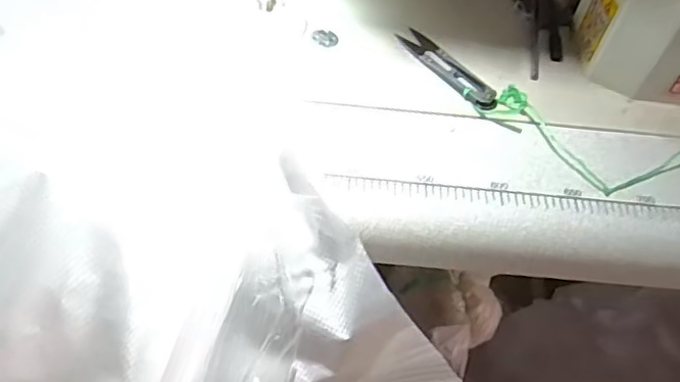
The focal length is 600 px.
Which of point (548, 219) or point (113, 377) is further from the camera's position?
point (548, 219)

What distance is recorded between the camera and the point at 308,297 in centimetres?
33.0

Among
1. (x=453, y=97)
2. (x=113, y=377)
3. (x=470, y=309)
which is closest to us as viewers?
(x=113, y=377)

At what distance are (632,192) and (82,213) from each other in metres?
0.338

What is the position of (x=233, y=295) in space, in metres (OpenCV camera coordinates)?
(-0.057, 0.056, 0.324)

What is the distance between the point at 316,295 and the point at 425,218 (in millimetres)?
93

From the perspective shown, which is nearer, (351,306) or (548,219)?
(351,306)

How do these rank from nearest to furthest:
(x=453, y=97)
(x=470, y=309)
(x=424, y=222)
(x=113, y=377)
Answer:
(x=113, y=377), (x=424, y=222), (x=453, y=97), (x=470, y=309)

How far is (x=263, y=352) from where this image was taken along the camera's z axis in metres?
0.321

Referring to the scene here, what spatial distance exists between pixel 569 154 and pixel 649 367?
14.53 inches

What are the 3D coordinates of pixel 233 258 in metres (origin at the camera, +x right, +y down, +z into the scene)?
(-0.059, 0.037, 0.333)

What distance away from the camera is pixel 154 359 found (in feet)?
0.968

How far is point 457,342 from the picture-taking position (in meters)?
0.522

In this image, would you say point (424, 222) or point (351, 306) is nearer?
point (351, 306)

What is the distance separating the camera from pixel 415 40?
477 millimetres

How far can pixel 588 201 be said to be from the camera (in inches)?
15.52

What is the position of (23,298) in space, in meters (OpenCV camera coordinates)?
(-0.151, 0.052, 0.289)

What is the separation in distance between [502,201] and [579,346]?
406 millimetres

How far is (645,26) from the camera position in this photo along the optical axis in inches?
16.54

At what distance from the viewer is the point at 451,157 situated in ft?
1.345

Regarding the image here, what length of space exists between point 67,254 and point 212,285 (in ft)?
0.239

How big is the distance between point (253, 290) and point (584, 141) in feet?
0.835

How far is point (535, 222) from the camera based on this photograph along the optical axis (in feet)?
1.256
